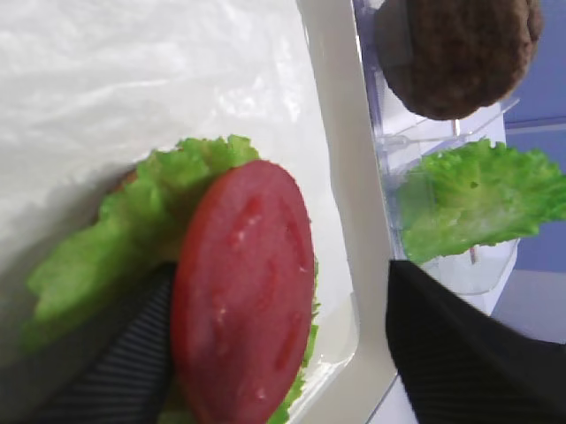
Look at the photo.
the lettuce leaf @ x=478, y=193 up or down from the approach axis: down
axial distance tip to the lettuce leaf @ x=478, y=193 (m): 0.157
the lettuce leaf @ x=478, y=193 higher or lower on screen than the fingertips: higher
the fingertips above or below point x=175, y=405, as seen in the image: above
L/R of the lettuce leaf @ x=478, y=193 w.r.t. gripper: right
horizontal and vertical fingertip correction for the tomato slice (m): 0.012 left, 0.003 up
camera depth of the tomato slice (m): 0.118
